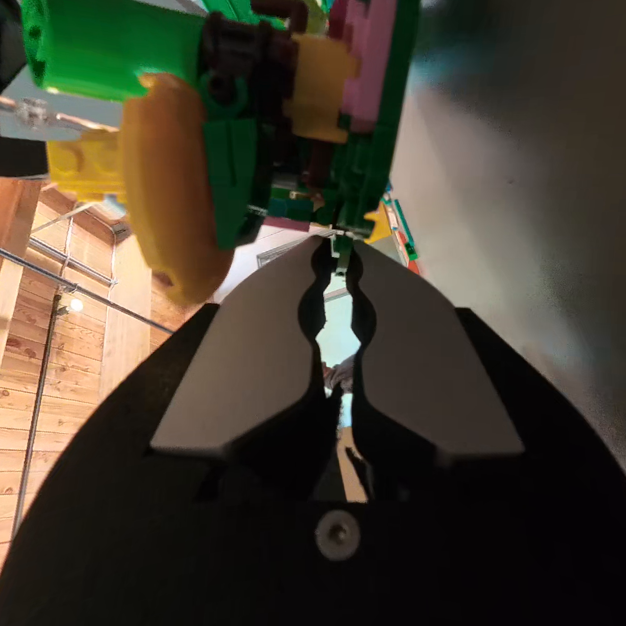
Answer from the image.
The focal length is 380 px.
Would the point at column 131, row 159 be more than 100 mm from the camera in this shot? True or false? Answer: false
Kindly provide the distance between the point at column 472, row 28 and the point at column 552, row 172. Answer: Around 31 mm, point to point.
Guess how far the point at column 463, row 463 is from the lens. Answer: The depth is 64 mm.
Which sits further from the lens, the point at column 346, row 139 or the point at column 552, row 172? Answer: The point at column 346, row 139, it's more distant.
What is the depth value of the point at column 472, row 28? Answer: The camera is 59 mm from the point at column 472, row 28.
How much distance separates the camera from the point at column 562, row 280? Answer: 63 mm or so.
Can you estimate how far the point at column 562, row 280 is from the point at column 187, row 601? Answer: My estimate is 70 mm.
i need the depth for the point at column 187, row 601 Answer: I'd estimate 49 mm.
